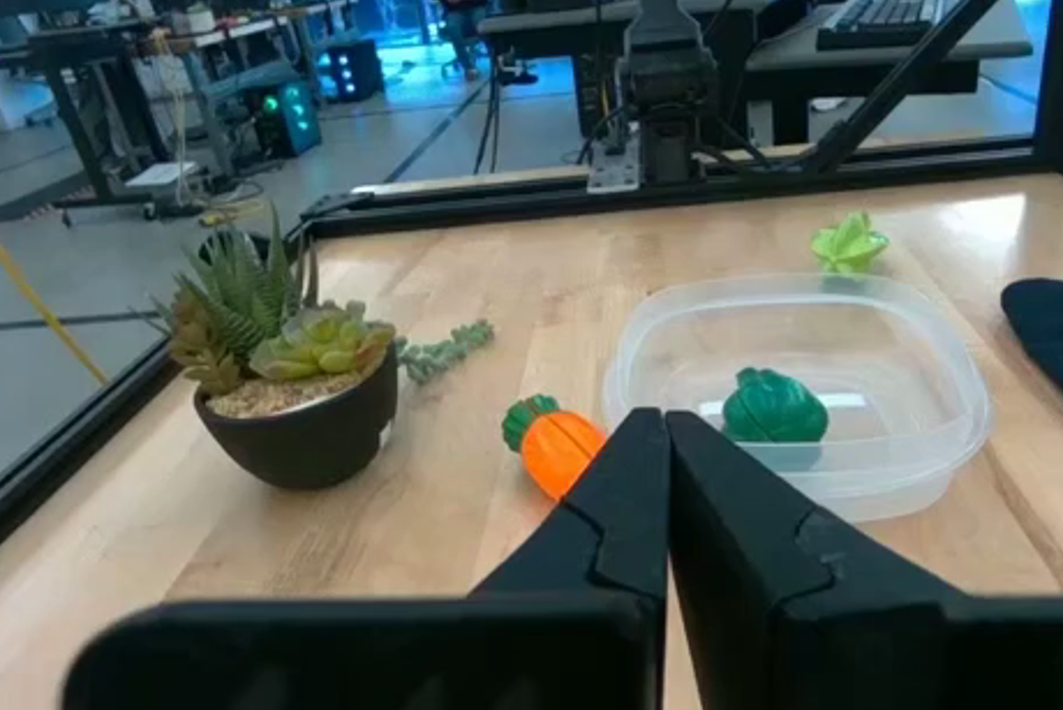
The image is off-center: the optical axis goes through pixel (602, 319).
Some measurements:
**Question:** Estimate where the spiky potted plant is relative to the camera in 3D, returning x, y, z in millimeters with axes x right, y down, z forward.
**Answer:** -155, 21, 371

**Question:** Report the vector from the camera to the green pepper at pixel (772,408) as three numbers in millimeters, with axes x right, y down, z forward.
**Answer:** 75, 39, 331

